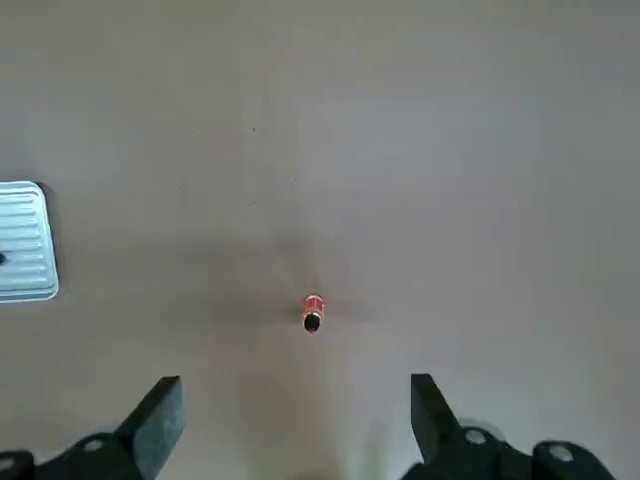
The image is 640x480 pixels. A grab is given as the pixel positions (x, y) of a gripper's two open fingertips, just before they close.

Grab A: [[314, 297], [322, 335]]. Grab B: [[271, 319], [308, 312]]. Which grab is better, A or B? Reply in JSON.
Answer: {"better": "A", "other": "finger_hits_object"}

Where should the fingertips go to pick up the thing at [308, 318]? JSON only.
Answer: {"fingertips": [[298, 314], [328, 317]]}

